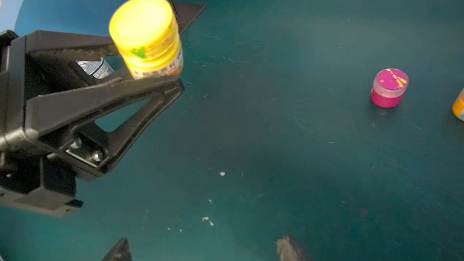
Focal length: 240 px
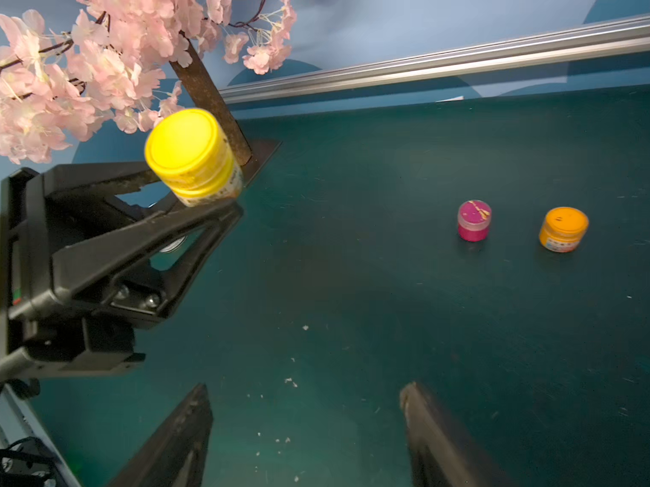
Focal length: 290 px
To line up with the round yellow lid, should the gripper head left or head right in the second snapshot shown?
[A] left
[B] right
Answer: B
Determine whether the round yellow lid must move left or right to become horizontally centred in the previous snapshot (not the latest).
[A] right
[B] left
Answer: A
